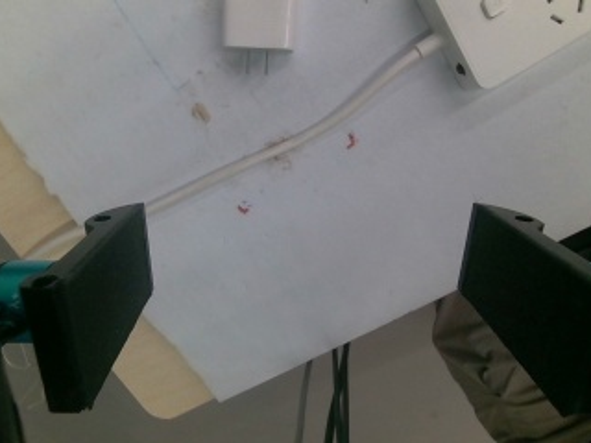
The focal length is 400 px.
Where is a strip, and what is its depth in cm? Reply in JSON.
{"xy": [514, 35], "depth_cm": 23.6}
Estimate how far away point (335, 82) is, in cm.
28.1
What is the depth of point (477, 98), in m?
0.28
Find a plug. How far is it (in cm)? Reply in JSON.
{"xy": [257, 23], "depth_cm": 25.7}
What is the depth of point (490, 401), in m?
0.48
